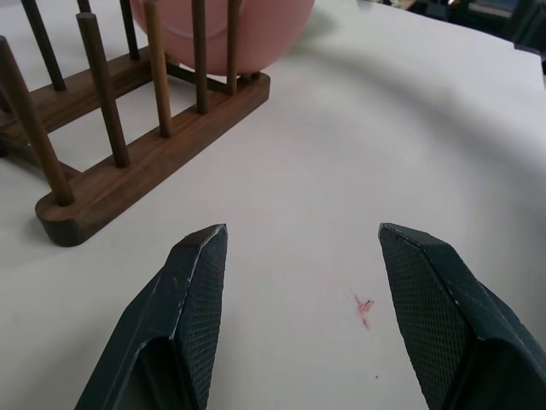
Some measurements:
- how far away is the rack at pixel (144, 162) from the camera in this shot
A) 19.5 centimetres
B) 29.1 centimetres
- A
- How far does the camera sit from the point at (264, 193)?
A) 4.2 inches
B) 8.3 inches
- B
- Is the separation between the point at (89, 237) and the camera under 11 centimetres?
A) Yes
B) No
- B
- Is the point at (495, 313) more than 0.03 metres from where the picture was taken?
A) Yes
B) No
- A
